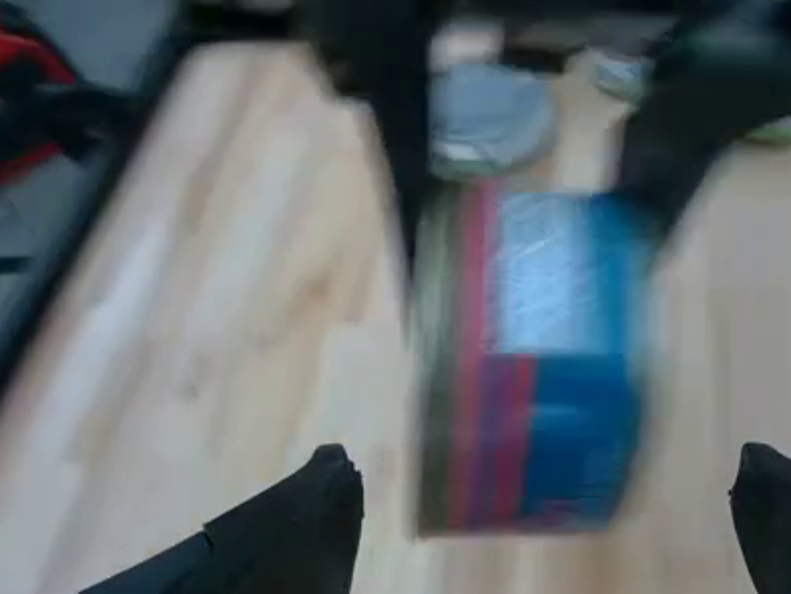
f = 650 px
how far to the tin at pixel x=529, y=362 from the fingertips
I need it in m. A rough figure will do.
~0.02 m.
